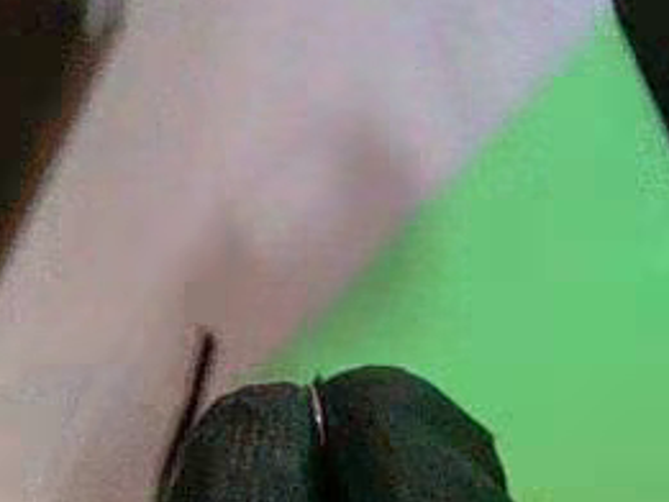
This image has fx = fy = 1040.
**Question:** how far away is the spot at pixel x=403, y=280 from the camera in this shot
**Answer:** 27.8 centimeters

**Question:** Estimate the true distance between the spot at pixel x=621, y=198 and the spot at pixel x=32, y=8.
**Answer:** 43.4 centimeters

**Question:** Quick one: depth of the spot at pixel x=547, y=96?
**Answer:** 24.7 centimeters

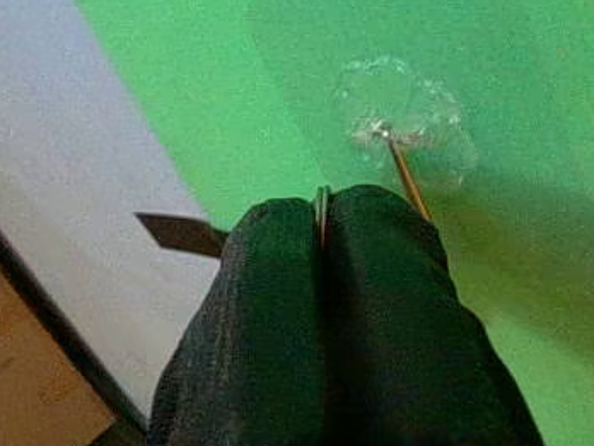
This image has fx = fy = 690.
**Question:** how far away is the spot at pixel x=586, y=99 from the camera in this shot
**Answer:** 8.6 centimeters

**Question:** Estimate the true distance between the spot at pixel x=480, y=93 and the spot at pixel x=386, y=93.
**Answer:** 1.8 centimeters

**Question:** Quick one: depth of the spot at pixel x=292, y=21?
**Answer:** 11.5 centimeters

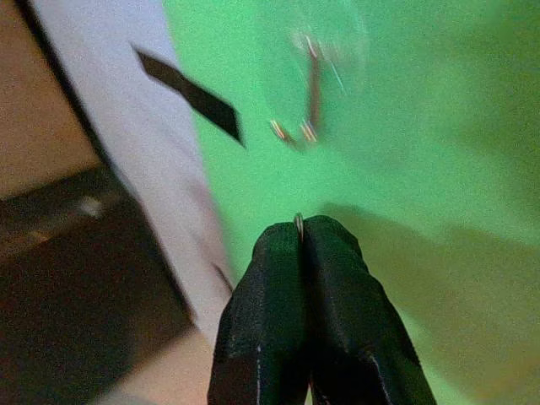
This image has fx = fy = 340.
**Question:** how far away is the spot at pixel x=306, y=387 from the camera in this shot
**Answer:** 6.1 centimeters

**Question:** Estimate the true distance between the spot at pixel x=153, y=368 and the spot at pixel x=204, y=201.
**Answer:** 76.8 centimeters

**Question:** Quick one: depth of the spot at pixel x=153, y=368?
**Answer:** 84.7 centimeters

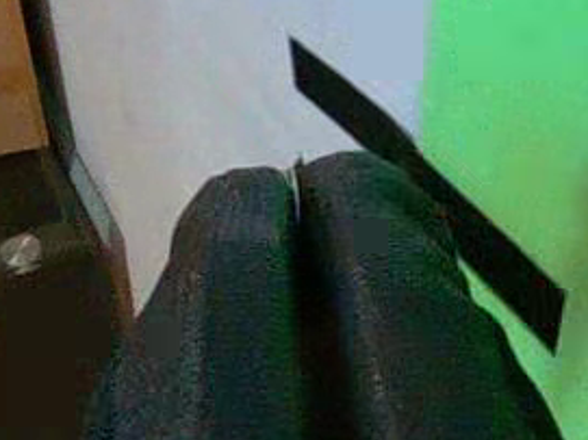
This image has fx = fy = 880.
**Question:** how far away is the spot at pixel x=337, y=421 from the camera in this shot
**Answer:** 6.7 centimeters

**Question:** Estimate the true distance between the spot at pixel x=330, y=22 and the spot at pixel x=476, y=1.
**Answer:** 6.6 centimeters

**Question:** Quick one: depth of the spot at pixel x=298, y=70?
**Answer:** 26.2 centimeters

